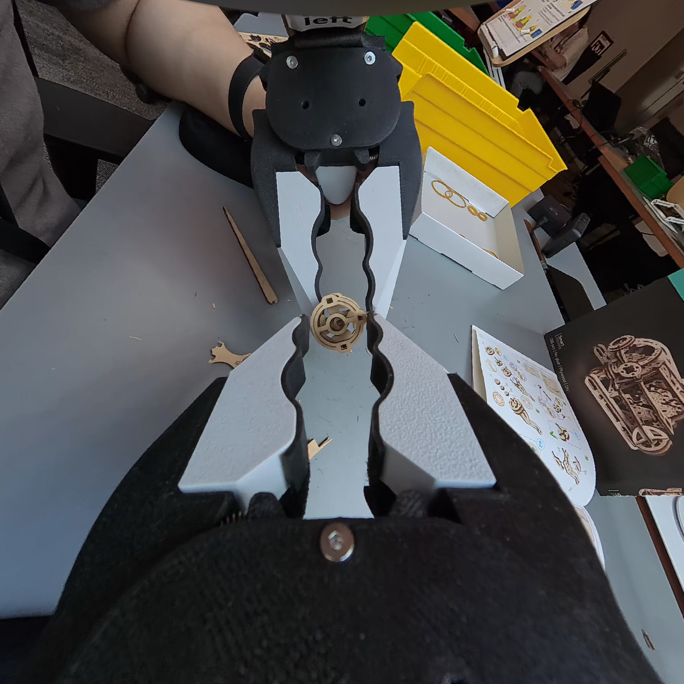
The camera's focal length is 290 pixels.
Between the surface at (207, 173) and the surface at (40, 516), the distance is 27.5 cm.
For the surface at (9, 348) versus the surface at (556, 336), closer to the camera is the surface at (9, 348).
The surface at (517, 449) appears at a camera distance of 7.1 cm.
